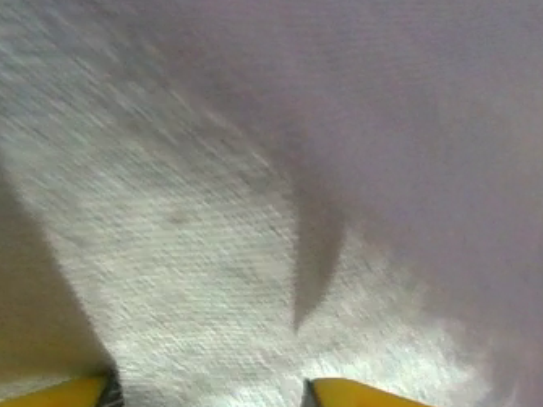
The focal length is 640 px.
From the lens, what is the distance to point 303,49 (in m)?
0.12

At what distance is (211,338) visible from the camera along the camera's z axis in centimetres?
11.3

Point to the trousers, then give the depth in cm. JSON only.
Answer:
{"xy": [205, 188], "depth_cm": 11.1}

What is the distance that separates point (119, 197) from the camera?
0.10 metres

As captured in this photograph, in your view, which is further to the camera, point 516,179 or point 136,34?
point 516,179

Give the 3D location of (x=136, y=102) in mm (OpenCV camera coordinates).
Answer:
(-21, -16, 97)

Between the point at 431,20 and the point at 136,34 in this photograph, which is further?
the point at 431,20

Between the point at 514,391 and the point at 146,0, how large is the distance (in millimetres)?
215

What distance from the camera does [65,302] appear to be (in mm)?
94

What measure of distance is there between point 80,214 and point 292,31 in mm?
54

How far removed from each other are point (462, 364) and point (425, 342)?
0.102 feet

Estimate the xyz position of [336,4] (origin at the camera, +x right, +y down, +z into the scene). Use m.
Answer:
(0.013, -0.040, 0.127)

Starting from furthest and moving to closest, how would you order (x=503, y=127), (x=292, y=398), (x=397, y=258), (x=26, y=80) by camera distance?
(x=503, y=127) > (x=397, y=258) > (x=292, y=398) > (x=26, y=80)

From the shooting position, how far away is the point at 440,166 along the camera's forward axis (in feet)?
0.57

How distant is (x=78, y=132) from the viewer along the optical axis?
9.1 centimetres

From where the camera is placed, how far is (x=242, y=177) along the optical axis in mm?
118

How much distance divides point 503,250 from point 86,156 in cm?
16.5

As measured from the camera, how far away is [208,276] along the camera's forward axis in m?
0.11
